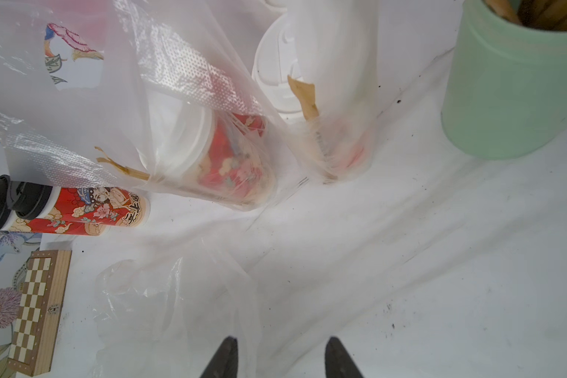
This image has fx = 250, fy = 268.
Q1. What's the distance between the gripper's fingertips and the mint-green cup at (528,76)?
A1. around 23.0 centimeters

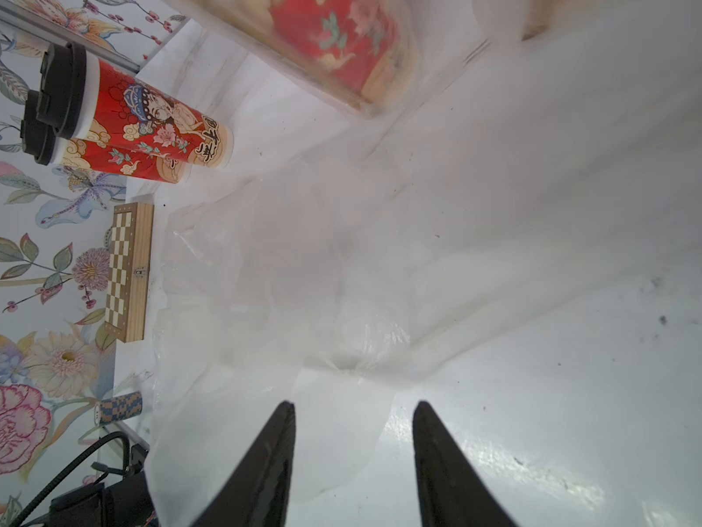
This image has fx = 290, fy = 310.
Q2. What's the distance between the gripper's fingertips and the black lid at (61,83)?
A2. around 38.1 centimeters

